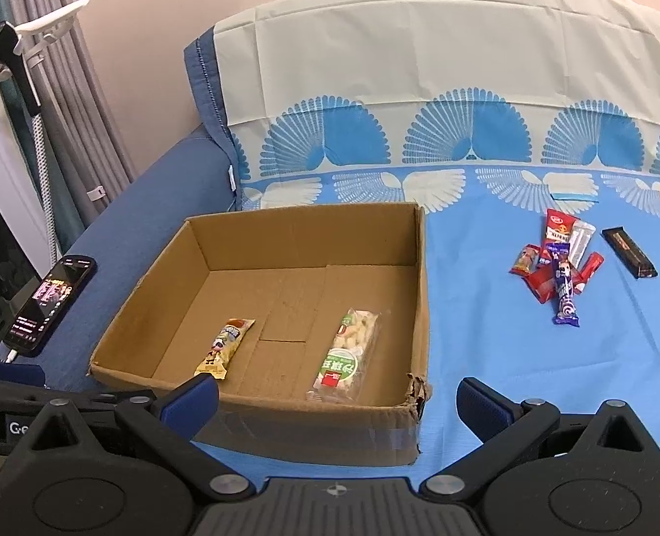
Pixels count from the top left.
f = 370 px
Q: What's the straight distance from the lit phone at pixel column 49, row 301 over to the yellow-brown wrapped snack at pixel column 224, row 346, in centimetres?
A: 24.3 centimetres
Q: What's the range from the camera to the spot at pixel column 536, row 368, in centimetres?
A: 38.0 centimetres
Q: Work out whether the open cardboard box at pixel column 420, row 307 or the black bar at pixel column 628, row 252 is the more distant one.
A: the black bar
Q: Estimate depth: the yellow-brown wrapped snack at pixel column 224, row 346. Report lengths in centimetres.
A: 41.3 centimetres
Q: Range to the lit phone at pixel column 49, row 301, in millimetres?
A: 365 millimetres
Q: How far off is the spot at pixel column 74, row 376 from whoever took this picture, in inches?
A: 12.9 inches
